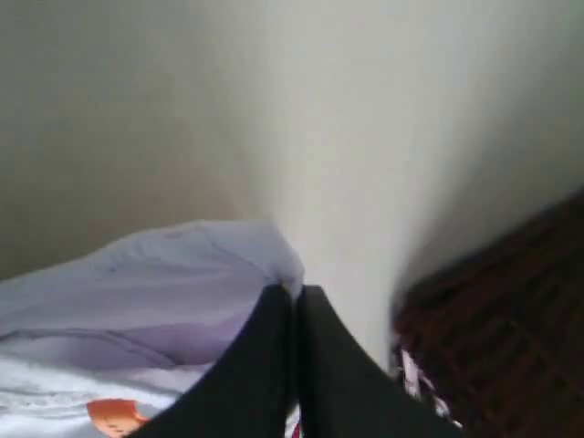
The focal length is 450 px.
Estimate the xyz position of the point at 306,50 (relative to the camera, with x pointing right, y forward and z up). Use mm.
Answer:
(6, 181, 59)

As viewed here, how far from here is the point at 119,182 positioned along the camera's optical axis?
6.94 inches

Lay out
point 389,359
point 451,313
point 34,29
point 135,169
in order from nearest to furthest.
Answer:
point 34,29, point 135,169, point 451,313, point 389,359

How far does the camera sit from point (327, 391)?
70 mm

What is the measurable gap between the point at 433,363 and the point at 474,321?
0.131 feet

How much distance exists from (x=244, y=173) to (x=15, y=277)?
0.10 meters

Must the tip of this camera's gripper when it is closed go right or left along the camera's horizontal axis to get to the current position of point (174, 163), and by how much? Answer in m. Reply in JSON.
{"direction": "left", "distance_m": 0.049}

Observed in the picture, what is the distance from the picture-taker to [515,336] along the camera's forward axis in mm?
292

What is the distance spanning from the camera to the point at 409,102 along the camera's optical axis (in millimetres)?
228

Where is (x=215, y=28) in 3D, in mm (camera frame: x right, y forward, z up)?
(-26, 158, 59)

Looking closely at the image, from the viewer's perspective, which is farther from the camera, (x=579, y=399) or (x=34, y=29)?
(x=579, y=399)

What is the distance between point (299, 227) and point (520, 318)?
16.7 cm

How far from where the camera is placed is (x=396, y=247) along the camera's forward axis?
0.30 meters

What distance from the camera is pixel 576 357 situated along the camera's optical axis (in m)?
0.27

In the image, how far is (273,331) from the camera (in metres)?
0.09

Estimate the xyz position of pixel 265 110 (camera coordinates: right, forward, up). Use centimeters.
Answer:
(-1.0, 18.9, 3.7)

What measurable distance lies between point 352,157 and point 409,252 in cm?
11.3

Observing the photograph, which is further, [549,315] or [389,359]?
[389,359]

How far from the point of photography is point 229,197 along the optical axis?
209mm

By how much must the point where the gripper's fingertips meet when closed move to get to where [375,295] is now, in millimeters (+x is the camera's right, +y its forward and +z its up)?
(60, 204, -38)

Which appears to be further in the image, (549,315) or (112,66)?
(549,315)

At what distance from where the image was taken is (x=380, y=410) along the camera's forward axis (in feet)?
0.21

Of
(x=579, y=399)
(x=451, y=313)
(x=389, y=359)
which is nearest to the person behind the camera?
(x=579, y=399)

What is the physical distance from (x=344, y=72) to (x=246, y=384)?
15.4cm

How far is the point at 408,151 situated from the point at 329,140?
0.190 ft

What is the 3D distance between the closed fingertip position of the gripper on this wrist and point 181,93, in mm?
95

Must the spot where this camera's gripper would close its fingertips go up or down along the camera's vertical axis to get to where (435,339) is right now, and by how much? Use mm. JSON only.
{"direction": "down", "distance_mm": 63}
